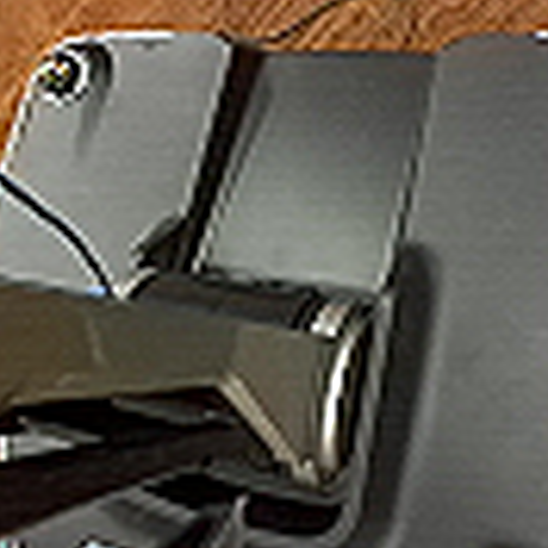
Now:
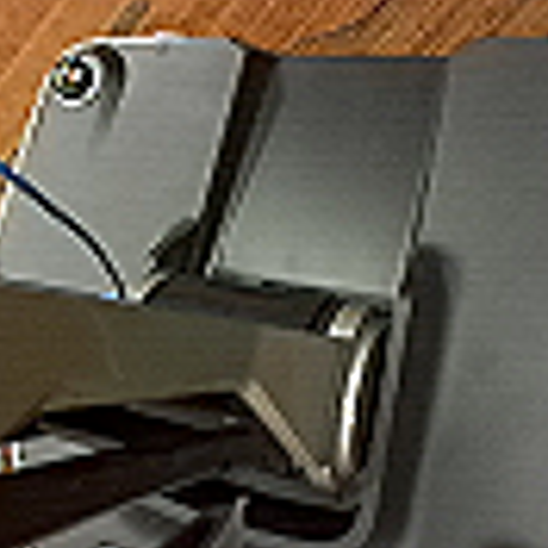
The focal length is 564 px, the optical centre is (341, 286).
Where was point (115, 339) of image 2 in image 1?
[93, 336]
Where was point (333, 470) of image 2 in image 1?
[315, 464]
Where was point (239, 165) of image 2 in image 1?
[227, 160]
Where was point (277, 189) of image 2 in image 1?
[265, 185]
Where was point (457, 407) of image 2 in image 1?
[442, 403]
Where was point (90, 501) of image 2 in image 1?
[70, 496]
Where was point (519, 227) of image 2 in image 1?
[504, 224]
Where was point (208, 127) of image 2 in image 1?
[196, 122]
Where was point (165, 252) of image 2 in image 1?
[153, 246]
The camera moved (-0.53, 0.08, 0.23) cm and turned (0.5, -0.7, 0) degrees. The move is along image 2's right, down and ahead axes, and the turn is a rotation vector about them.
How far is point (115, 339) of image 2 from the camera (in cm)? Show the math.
In image 1: (93, 336)
Lens distortion: small
Corrected for the turn = (93, 336) rotated by (-0.5, 0.7, 0) degrees = (101, 341)
Disparity in x = 101 - 115 = -14 px
Pixels from centre = 101 - 341 = -240 px
Depth = (focal length · move right - pixels from centre · move ahead) / disparity = (564 · (-0.53) - (-240) · 0.23) / (-14) = (-298.92 - (-55.2)) / (-14) = -243.72 / (-14) = 17.4 cm
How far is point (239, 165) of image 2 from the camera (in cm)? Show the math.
In image 1: (227, 160)
Lens distortion: small
Corrected for the turn = (227, 160) rotated by (-0.5, 0.7, 0) degrees = (234, 165)
Disparity in x = 234 - 239 = -5 px, too small to triangulate
Depth ≈ 51.8 cm
